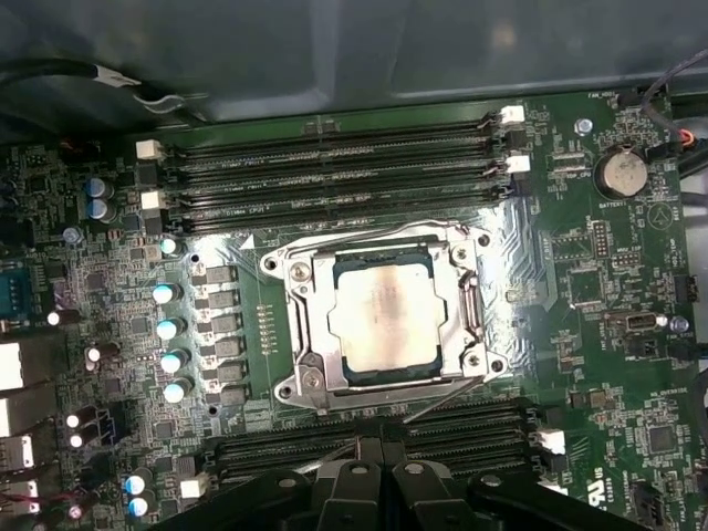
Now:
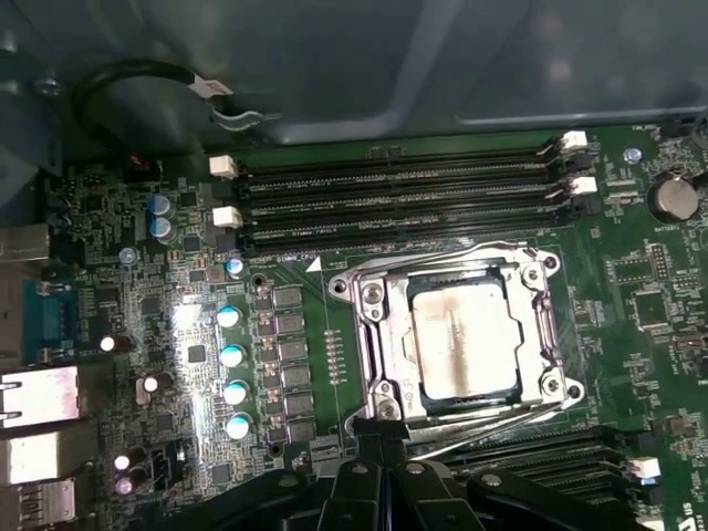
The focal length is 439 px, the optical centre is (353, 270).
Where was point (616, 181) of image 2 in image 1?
[563, 155]
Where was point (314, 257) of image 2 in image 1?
[247, 235]
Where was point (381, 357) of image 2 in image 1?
[307, 331]
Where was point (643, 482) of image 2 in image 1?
[549, 451]
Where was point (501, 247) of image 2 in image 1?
[433, 225]
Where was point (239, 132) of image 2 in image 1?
[166, 113]
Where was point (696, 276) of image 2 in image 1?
[637, 253]
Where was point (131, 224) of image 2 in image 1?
[73, 203]
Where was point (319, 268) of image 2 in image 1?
[252, 246]
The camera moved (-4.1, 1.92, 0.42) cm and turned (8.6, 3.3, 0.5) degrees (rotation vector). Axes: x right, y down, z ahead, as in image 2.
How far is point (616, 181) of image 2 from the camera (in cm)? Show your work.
Match in image 1: (563, 155)
Lens distortion: small
With the camera's turn undone = (563, 155) rotated by (-8.6, -3.3, -0.5) degrees = (527, 224)
Parallax in x = 527 - 616 = -89 px
Pixels from centre = 527 - 353 = 174 px
Depth = (focal length * move right - pixels from centre * move ahead) / parallax = (439 * (-4.1) - 174 * 0.42) / (-89) = (-1799.9 - 73.08) / (-89) = -1872.98 / (-89) = 21.0 cm
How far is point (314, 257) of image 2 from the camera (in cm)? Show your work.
Match in image 1: (247, 235)
Lens distortion: small
With the camera's turn undone = (247, 235) rotated by (-8.6, -3.3, -0.5) degrees = (220, 302)
Parallax in x = 220 - 314 = -94 px
Pixels from centre = 220 - 353 = -133 px
Depth = (focal length * move right - pixels from centre * move ahead) / parallax = (439 * (-4.1) - (-133) * 0.42) / (-94) = (-1799.9 - (-55.86)) / (-94) = -1744.04 / (-94) = 18.6 cm
